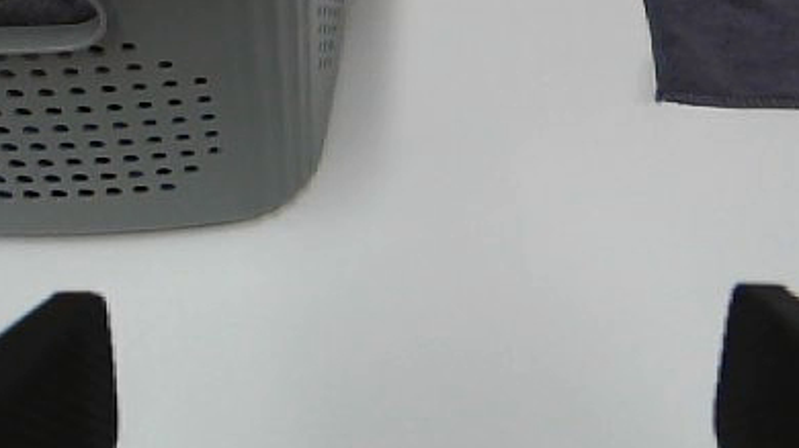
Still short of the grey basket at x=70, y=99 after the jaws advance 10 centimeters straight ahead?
yes
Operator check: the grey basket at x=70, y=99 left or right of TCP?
left
